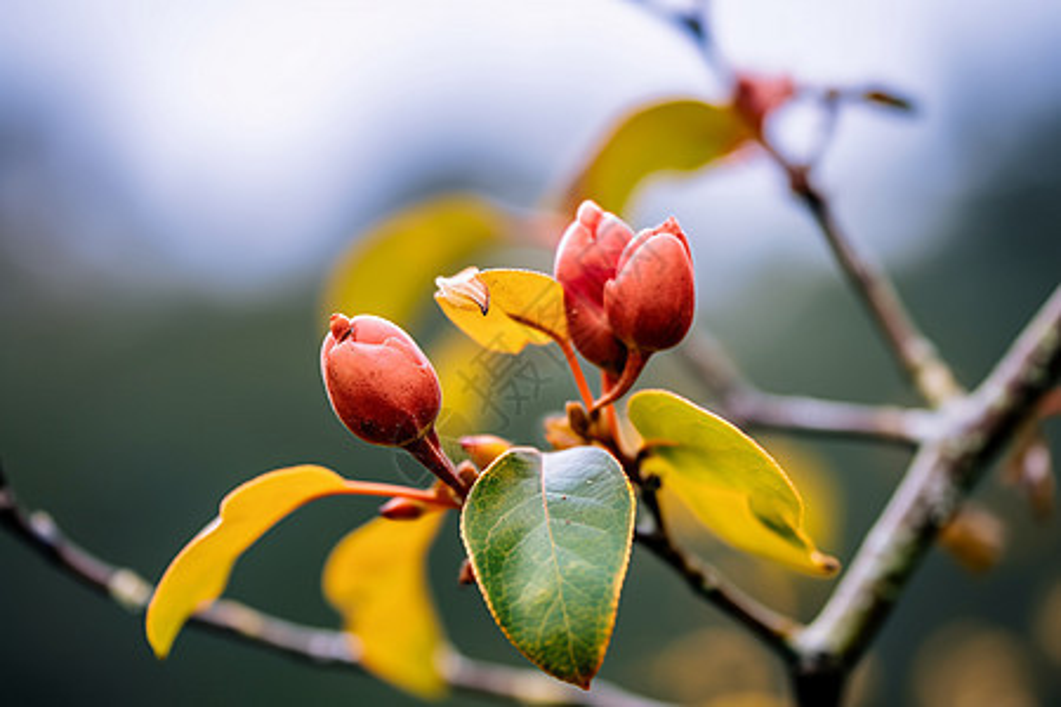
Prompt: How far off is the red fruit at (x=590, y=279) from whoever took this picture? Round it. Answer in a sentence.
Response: The camera depth at the red fruit at (x=590, y=279) is 0.18 m.

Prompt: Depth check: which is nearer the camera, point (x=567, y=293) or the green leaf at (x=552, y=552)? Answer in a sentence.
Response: Of point (x=567, y=293) and the green leaf at (x=552, y=552), the camera is closer to the green leaf at (x=552, y=552).

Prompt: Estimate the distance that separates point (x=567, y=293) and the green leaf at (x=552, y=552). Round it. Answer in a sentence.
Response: The direct distance between point (x=567, y=293) and the green leaf at (x=552, y=552) works out to 0.04 m.

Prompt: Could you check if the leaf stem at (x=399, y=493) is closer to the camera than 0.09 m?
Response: Nope.

